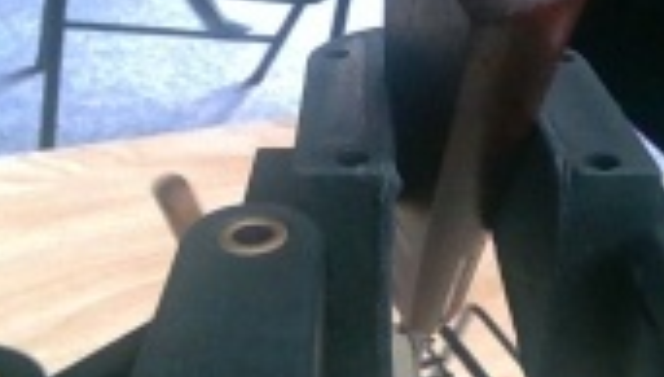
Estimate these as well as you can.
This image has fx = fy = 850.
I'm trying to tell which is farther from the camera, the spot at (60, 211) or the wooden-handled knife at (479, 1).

the spot at (60, 211)

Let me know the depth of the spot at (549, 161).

about 7.9 centimeters

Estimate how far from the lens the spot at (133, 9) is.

about 172.5 centimeters

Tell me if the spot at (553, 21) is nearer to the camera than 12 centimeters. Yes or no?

yes

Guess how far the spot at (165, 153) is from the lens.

about 55.7 centimeters

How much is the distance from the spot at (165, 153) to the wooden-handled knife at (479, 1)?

about 50.3 centimeters

